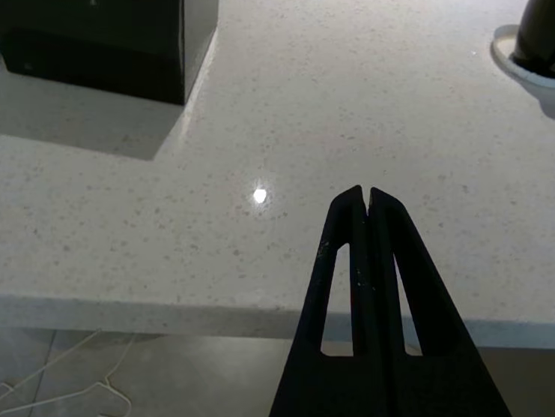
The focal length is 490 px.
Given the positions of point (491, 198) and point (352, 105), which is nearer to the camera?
point (491, 198)

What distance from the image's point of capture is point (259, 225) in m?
0.322

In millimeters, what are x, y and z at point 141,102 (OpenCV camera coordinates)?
(-102, -80, 386)

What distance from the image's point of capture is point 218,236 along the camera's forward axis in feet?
1.028

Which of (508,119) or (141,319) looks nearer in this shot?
(141,319)

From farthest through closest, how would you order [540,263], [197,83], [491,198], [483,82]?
[483,82] > [197,83] > [491,198] > [540,263]

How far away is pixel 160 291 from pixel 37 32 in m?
0.201

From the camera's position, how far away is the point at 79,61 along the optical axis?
1.192 feet

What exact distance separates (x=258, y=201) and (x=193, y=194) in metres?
0.043

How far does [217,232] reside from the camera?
31.5 cm

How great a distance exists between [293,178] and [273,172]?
0.049 feet

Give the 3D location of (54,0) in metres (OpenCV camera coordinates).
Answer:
(-0.140, -0.132, 0.329)

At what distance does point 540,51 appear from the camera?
468 mm

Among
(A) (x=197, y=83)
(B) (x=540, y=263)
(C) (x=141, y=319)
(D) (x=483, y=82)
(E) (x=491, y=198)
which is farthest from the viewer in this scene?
(D) (x=483, y=82)

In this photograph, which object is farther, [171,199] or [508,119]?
[508,119]

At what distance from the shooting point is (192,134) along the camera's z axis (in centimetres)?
37.0

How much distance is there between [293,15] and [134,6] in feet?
0.701

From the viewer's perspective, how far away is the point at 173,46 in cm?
34.4

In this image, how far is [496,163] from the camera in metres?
0.387

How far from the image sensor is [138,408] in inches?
39.32

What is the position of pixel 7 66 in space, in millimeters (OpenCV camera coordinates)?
(-193, -102, 375)

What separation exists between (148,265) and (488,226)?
0.766ft

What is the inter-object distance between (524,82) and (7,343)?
1.075 m
